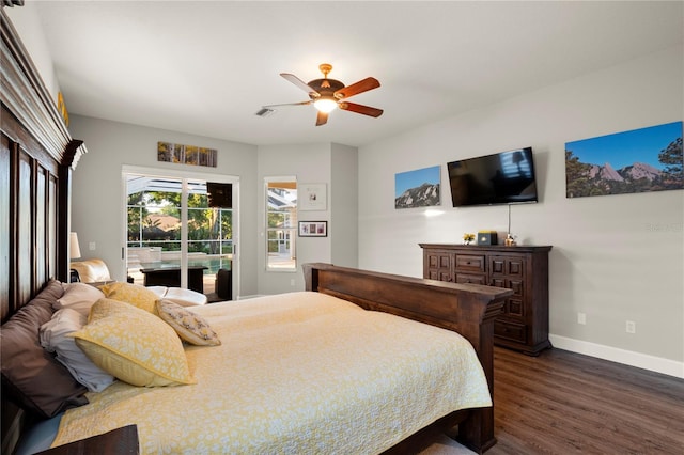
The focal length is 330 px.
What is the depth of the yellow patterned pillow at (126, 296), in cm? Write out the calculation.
Endpoints: (98, 286), (156, 306)
Physical span ≈ 36.2 cm
Span in pixels = √((156 - 98)² + (306 - 286)²) = 61 px
Distance from the camera = focal length · physical span / span in pixels = 330 · 36.2 / 61 = 195.8 cm
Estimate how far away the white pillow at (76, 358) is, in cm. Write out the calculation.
Endpoints: (50, 319), (113, 382)
Physical span ≈ 33.5 cm
Span in pixels = √((113 - 50)² + (382 - 319)²) = 89 px
Distance from the camera = focal length · physical span / span in pixels = 330 · 33.5 / 89 = 124.2 cm
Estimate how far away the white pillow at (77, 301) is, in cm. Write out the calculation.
Endpoints: (65, 287), (104, 297)
Physical span ≈ 22.7 cm
Span in pixels = √((104 - 65)² + (297 - 287)²) = 40 px
Distance from the camera = focal length · physical span / span in pixels = 330 · 22.7 / 40 = 187.3 cm
